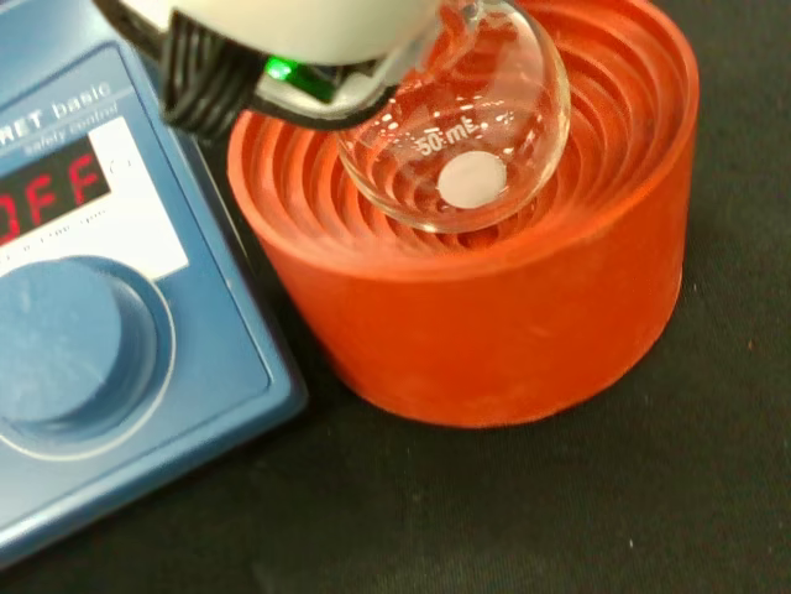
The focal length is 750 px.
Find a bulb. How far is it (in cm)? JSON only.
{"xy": [465, 145], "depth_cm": 14.7}
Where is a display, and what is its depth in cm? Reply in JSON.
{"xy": [40, 192], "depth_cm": 16.5}
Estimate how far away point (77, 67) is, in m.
0.17
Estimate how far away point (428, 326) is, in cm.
13.7
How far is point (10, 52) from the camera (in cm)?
17.9
